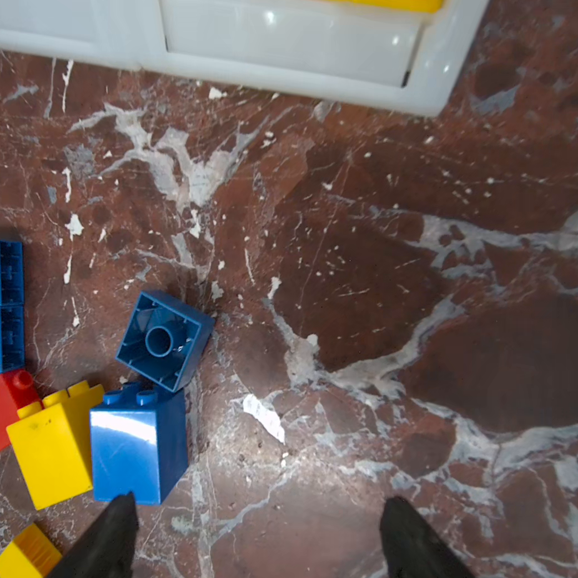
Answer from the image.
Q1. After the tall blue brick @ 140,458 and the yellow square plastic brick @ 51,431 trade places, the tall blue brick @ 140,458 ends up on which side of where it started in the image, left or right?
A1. left

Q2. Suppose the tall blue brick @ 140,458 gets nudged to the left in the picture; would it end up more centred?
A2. no

